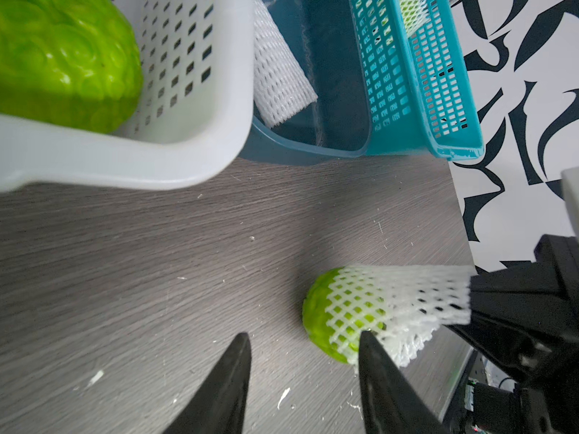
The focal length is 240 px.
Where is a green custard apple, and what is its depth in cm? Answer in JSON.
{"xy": [317, 318], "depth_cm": 19.4}
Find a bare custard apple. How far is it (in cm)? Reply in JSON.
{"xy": [39, 63], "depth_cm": 8.9}
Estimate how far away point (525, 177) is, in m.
0.56
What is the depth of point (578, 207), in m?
0.10
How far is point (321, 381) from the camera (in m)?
0.23
